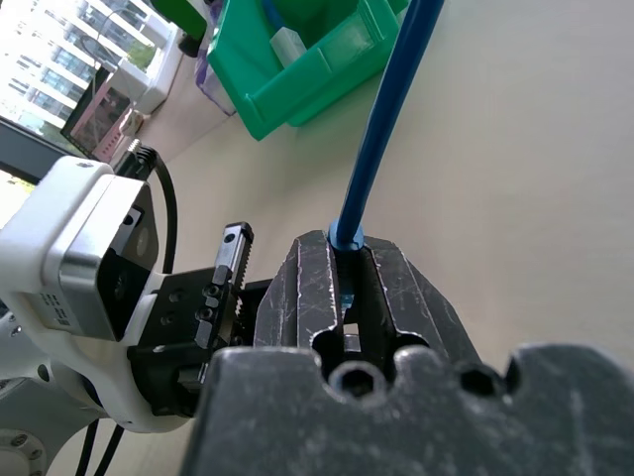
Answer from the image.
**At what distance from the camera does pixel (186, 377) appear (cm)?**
~14.3 centimetres

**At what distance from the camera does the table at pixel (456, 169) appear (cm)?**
~18.7 centimetres

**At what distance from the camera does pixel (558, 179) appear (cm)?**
~15.0 centimetres

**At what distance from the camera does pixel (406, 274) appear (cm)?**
~7.9 centimetres

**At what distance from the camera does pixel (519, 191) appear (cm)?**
~15.9 centimetres

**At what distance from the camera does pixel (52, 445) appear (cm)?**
~17.1 centimetres

